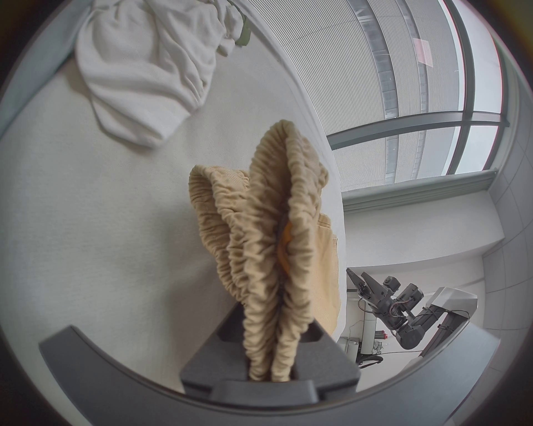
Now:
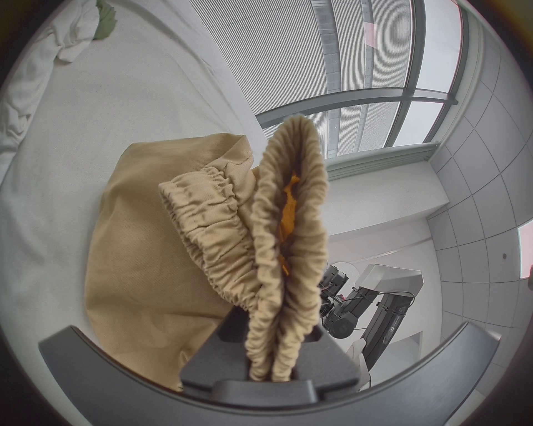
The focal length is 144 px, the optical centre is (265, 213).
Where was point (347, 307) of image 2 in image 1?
[418, 321]
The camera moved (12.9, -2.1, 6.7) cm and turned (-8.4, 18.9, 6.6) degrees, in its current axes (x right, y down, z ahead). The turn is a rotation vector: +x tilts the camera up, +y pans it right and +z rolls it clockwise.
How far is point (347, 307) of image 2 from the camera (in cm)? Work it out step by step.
Match in image 1: (418, 321)
Lens distortion: too large to triangulate
Estimated depth ≈ 26.3 cm
